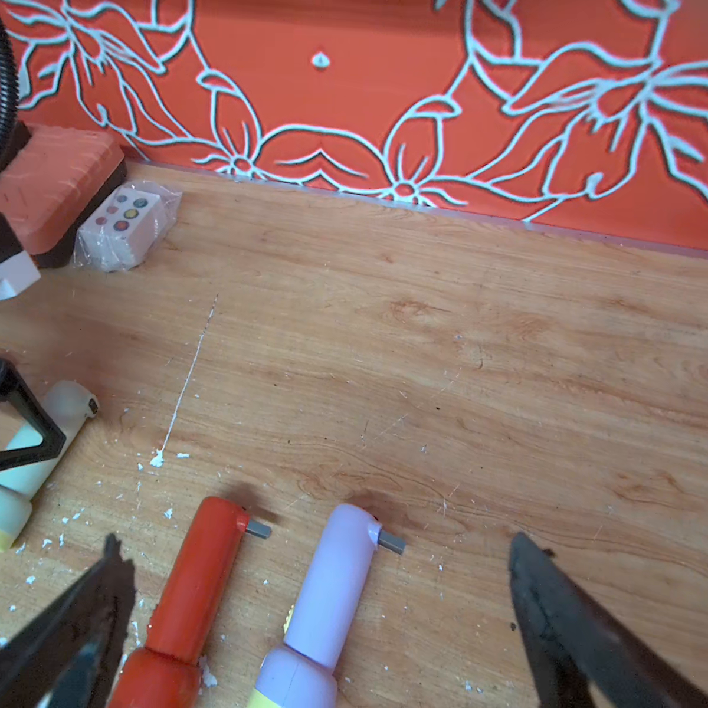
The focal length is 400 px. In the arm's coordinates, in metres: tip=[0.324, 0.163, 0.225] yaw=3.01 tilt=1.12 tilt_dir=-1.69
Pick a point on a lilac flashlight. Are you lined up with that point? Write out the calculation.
Lilac flashlight: at (330, 589)
Going straight down, the gripper lands at: (329, 634)
Gap right in the picture ≈ 0.001 m
Gap up in the picture ≈ 0.021 m
Picture right, in the arm's axes = (cos(yaw), sin(yaw)) = (cos(3.01), sin(3.01)) = (-0.991, 0.131)
Picture up, in the arm's axes = (-sin(yaw), cos(yaw)) = (-0.131, -0.991)
Move = gap right × picture right + gap up × picture up = 0.001 × (-0.991, 0.131) + 0.021 × (-0.131, -0.991) = (-0.004, -0.021) m
Goal = tip + move = (0.324, 0.163) + (-0.004, -0.021) = (0.320, 0.142) m
Length of the move = √((-0.004)² + (-0.021)²) = 0.021 m
Lined up (within 0.02 m)? 0.021 ≥ 0.02, so no
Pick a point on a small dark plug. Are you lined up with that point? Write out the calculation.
Small dark plug: at (91, 403)
Going straight down, the gripper lands at: (329, 634)
Gap right in the picture ≈ -0.207 m
Gap up in the picture ≈ 0.156 m
Picture right, in the arm's axes = (cos(yaw), sin(yaw)) = (cos(3.01), sin(3.01)) = (-0.991, 0.131)
Picture up, in the arm's axes = (-sin(yaw), cos(yaw)) = (-0.131, -0.991)
Move = gap right × picture right + gap up × picture up = -0.207 × (-0.991, 0.131) + 0.156 × (-0.131, -0.991) = (0.185, -0.182) m
Goal = tip + move = (0.324, 0.163) + (0.185, -0.182) = (0.509, -0.019) m
Length of the move = √(0.185² + (-0.182)²) = 0.260 m
Lined up (within 0.02 m)? 0.260 ≥ 0.02, so no
